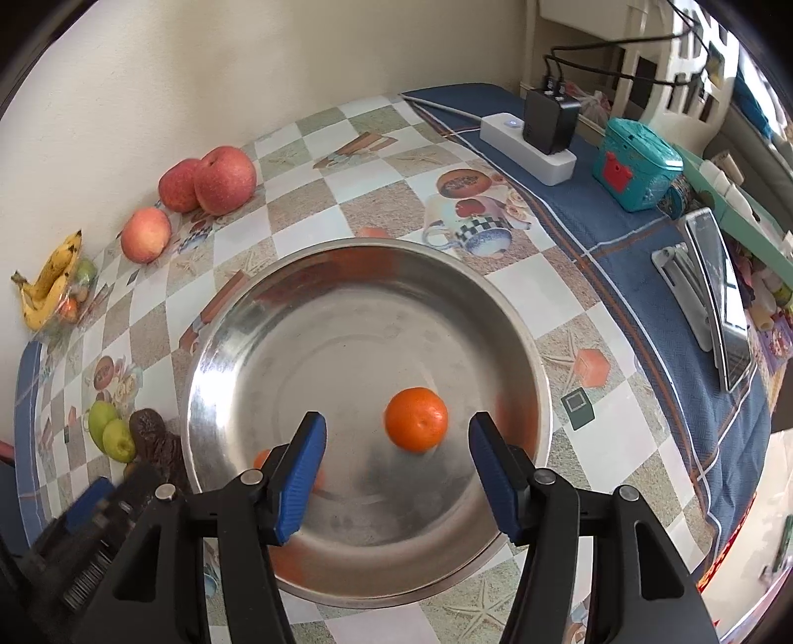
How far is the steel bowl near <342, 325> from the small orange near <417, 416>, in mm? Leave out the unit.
92

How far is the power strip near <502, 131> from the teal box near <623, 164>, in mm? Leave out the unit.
139

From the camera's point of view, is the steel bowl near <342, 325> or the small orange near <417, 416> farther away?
steel bowl

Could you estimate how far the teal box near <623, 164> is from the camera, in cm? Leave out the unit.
20.7

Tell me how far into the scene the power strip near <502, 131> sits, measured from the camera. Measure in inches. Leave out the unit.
10.3

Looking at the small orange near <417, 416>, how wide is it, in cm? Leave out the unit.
3.6

